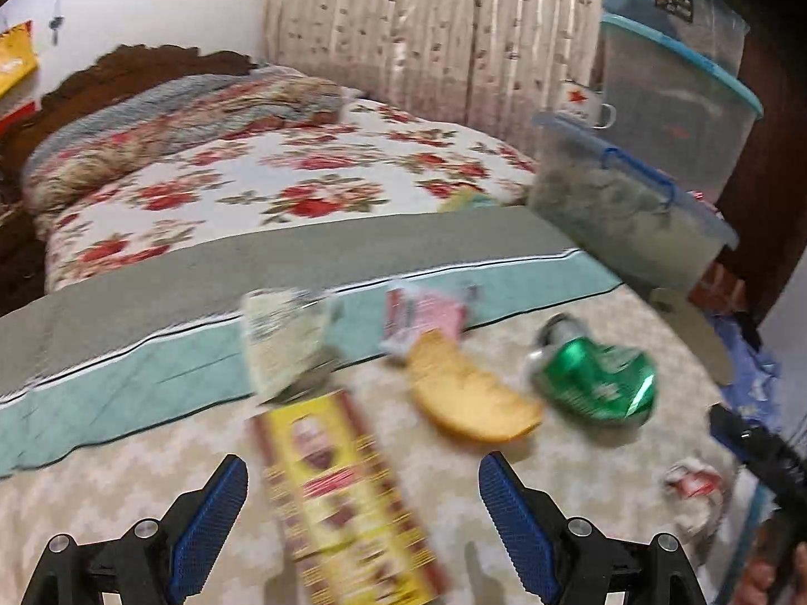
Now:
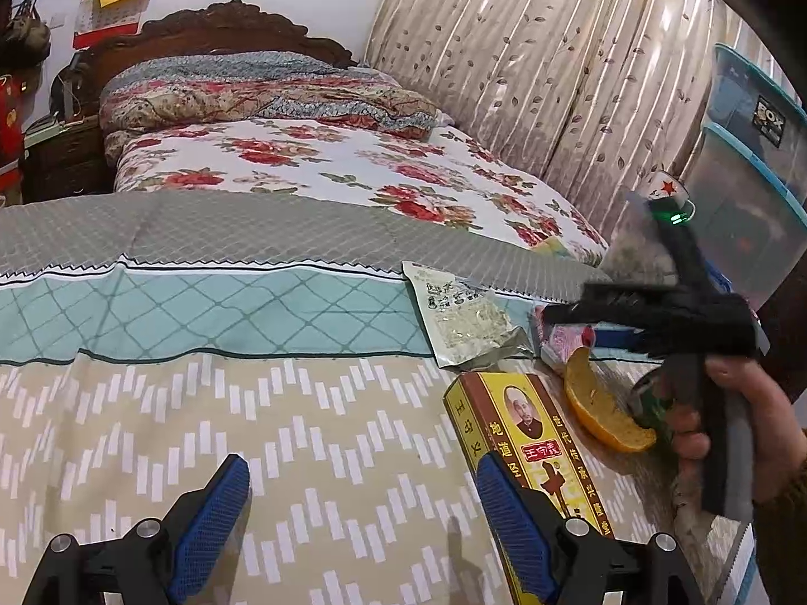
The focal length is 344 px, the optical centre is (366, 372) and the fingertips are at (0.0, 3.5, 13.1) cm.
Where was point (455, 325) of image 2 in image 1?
[271, 356]
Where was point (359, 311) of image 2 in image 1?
[194, 368]
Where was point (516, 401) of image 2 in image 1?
[304, 433]
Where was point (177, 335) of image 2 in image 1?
[67, 435]
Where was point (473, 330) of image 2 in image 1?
[284, 358]
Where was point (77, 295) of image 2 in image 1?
[9, 419]
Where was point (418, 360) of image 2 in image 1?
[236, 405]
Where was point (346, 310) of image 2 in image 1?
[183, 371]
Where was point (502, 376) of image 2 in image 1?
[298, 407]
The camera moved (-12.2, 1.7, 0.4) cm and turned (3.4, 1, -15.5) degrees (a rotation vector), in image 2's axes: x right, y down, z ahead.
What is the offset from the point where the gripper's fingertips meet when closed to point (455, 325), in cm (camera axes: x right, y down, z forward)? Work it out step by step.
Same point in image 1: (271, 356)
Lens distortion: small
With the camera's turn undone = (271, 356) rotated by (-3.4, -1, 15.5) degrees = (270, 351)
Shift in x = 270 − 455 = -185 px
Pixels from centre = 270 − 366 = -96 px
Depth = (focal length × move right − pixels from centre × move ahead) / shift = (344 × (-12.2) − (-96) × 0.4) / (-185) = (-4196.8 − (-38.4)) / (-185) = -4158.4 / (-185) = 22.5 cm
Right of the camera = (x − centre x) × depth / focal length = (455 − 366) × 22.5 / 344 = 5.8 cm
Down from the camera = (y − centre y) × depth / focal length = (325 − 372) × 22.5 / 344 = -3.1 cm
Offset = (right, down, depth) − fingertips = (5.8, -3.1, 22.5) − (0.0, 3.5, 13.1) = (5.8, -6.6, 9.4) cm
Between the fingers? no
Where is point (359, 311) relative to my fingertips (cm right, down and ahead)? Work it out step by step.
Same point in image 1: (194, 368)
Lens distortion: too large to triangulate
Depth by eye ≈ 22.0 cm
Right of the camera = (x − centre x) × depth / focal length = (359 − 366) × 22.0 / 344 = -0.4 cm
Down from the camera = (y − centre y) × depth / focal length = (311 − 372) × 22.0 / 344 = -3.9 cm
Offset = (right, down, depth) − fingertips = (-0.4, -3.9, 22.0) − (0.0, 3.5, 13.1) = (-0.4, -7.4, 8.9) cm
Between the fingers? no
